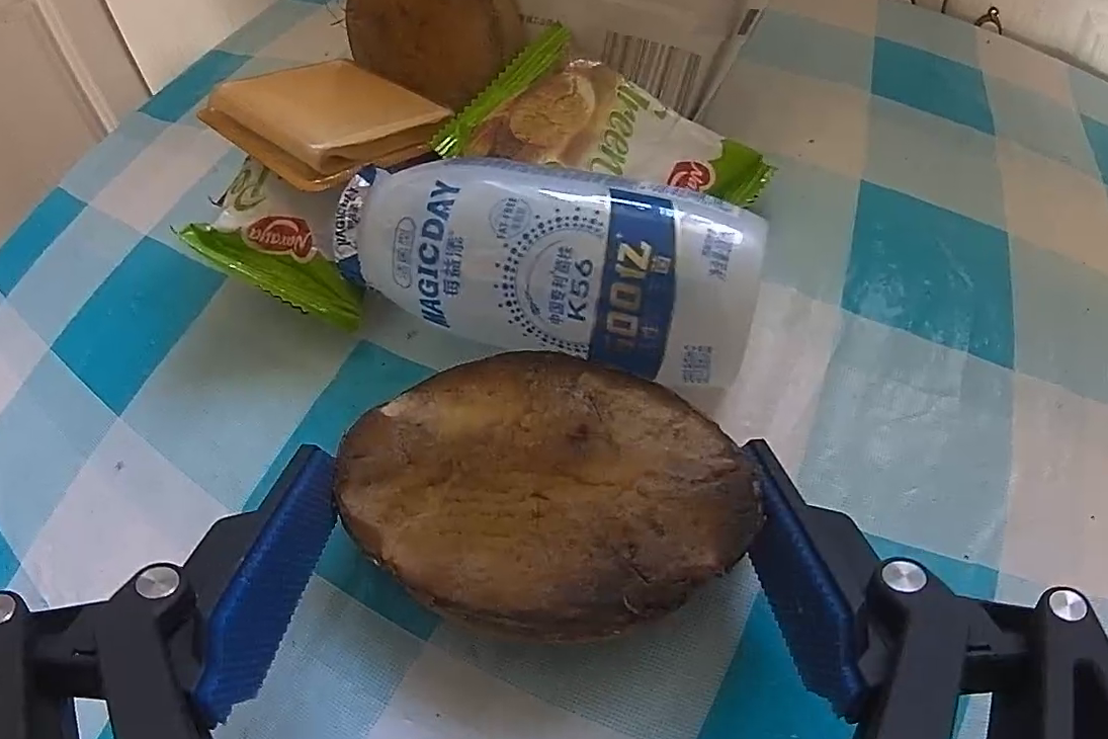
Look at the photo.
<question>Of the two, the green snack wrapper at pixel column 268, row 235 and the white plastic bottle, which one is farther back? Return JSON.</question>
<answer>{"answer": "green snack wrapper"}</answer>
<question>How wide is the white plastic bottle where the fingers would close on it? Answer in metres. Return JSON.</question>
<answer>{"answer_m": 0.037}</answer>
<question>So how far is the white plastic bottle at pixel column 627, row 275 from the brown half potato at pixel column 537, row 495? Answer in metres. Return JSON.</question>
<answer>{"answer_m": 0.043}</answer>
